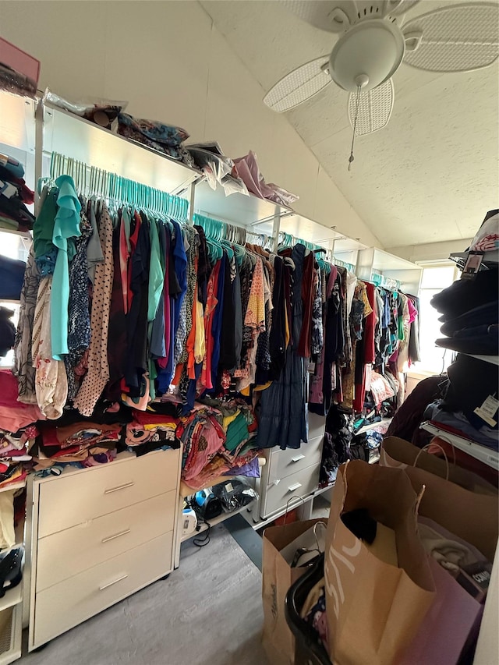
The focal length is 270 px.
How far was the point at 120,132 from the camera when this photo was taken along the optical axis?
122 cm

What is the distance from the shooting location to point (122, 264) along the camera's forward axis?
3.63ft

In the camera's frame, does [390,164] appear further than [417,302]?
No

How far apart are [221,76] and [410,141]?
1463mm

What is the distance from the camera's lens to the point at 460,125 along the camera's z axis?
6.04 ft

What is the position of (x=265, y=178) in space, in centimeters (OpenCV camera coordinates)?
(13, -126, 224)

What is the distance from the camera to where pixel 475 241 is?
799 millimetres

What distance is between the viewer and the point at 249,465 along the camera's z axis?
1.74 metres

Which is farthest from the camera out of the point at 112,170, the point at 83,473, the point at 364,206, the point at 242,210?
the point at 364,206

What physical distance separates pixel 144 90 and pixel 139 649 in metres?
2.96

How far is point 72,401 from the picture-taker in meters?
1.22

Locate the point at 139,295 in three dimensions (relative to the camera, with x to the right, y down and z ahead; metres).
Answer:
(-0.46, -0.15, 1.13)

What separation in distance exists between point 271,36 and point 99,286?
2.02m

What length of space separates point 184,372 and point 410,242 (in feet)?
9.72

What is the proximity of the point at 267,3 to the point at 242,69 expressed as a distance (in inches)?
16.8

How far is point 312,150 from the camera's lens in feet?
8.07

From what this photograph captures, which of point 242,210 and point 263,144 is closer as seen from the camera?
point 242,210

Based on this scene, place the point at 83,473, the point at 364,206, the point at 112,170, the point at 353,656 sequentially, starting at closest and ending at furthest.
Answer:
the point at 353,656
the point at 83,473
the point at 112,170
the point at 364,206

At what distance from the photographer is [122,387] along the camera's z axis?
1161 mm

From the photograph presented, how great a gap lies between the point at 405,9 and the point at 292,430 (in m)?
1.89

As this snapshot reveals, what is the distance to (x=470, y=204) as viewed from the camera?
2334 millimetres

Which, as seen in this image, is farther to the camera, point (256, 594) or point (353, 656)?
point (256, 594)

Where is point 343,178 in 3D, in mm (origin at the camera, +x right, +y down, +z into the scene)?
(892, -1459, 2600)
